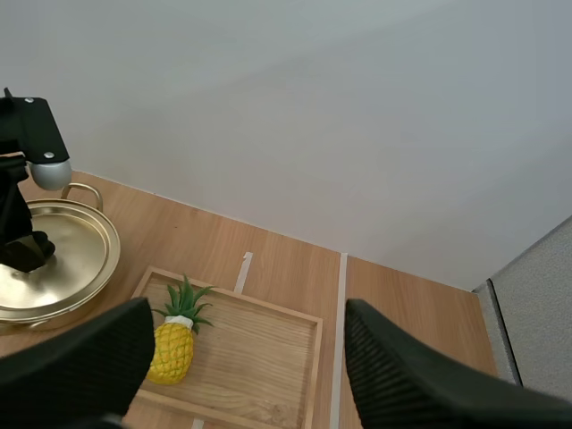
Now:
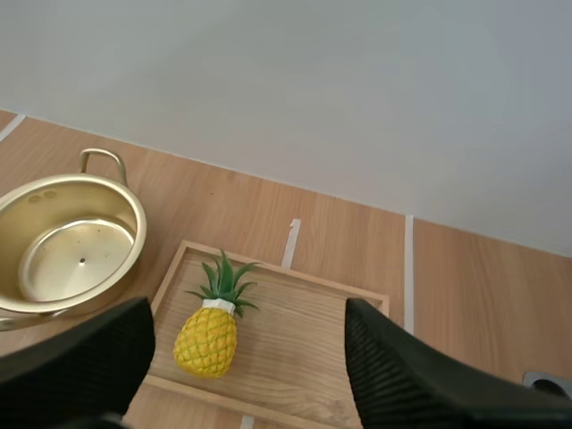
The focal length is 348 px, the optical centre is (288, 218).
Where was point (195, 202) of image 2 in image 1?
[160, 233]
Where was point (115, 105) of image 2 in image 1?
[96, 144]
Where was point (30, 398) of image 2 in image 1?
on the gripper
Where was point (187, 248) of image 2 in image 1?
[152, 273]
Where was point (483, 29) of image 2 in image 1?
[390, 119]
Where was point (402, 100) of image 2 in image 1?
[336, 162]
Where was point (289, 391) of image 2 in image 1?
[235, 396]
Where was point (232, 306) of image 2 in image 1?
[191, 322]
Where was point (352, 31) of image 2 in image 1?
[298, 110]
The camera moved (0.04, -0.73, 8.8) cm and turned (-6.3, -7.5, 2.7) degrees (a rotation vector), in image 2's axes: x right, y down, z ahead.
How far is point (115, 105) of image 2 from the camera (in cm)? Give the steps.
Match in image 1: (96, 144)
Lens distortion: small
With the camera's turn undone = (96, 144) rotated by (6.3, 7.5, -2.7) degrees = (143, 117)
Disparity in x = 143 − 115 = 28 px
Pixels from centre = 143 − 288 = -145 px
Depth = (focal length × move right − pixels from centre × move ahead) ÷ disparity = (348 × 0.04 − (-145) × 8.8) ÷ 28 = (13.92 − (-1276)) ÷ 28 = 1289.92 ÷ 28 = 46.1 cm
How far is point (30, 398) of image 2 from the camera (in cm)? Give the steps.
Match in image 1: it moves with the camera, so can't triangulate
Depth by eye ≈ 6.3 cm
